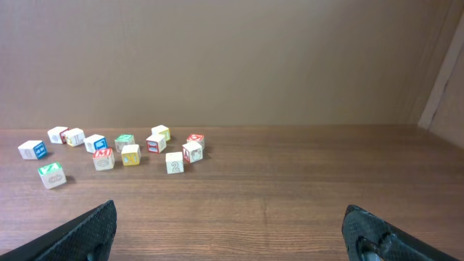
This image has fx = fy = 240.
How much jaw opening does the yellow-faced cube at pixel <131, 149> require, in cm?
~3.6 cm.
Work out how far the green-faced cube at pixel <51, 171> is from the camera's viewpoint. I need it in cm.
~39.4 cm.
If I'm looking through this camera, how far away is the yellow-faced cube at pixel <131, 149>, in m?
~0.461 m.
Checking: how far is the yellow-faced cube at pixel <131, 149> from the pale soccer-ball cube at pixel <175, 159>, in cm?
~9.8 cm.
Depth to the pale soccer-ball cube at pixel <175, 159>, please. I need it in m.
~0.432 m.
